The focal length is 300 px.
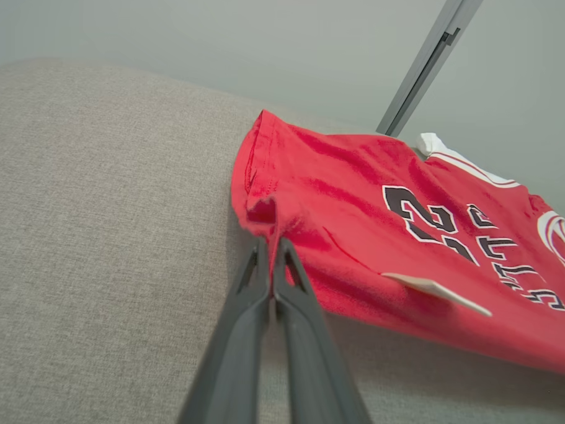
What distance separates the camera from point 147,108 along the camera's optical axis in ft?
1.09

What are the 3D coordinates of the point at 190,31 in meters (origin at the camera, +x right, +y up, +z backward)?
(-0.189, 0.375, -0.630)

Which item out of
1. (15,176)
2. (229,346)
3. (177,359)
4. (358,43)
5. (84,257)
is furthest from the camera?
(358,43)

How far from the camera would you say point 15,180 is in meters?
0.22

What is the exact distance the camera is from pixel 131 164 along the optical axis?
0.845 feet

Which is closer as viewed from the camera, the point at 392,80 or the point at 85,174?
the point at 85,174

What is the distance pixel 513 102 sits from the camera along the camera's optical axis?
2.355ft

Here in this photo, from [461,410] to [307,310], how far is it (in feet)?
0.64

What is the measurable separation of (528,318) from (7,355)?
326 millimetres

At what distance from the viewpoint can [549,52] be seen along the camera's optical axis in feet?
2.11

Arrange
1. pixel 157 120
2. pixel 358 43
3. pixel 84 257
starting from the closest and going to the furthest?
1. pixel 84 257
2. pixel 157 120
3. pixel 358 43

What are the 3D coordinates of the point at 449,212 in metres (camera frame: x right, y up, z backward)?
(0.184, 0.000, -0.332)

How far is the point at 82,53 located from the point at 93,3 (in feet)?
0.36

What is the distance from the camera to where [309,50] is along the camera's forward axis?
0.65m

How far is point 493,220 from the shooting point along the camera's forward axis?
1.112 ft

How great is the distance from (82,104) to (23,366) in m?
0.26

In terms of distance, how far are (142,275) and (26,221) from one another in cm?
9.0

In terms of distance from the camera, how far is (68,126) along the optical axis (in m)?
0.28

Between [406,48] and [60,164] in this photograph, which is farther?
[406,48]

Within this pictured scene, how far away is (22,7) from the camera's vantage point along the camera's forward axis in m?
0.59

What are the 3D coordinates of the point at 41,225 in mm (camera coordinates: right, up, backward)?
(-161, -9, -197)

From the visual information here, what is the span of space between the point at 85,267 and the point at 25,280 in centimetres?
3.2

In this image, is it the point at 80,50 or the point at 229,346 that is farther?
the point at 80,50
